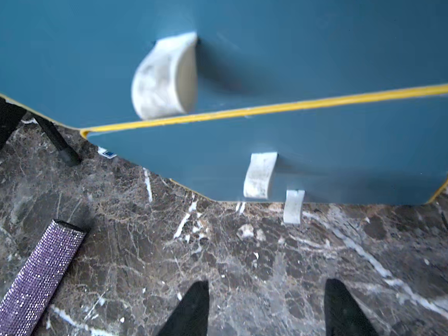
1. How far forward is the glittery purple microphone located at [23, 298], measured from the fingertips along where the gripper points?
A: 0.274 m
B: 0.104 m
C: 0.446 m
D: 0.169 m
B
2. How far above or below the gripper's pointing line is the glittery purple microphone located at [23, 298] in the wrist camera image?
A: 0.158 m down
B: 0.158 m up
A
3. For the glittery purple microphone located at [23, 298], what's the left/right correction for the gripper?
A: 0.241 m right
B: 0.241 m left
B
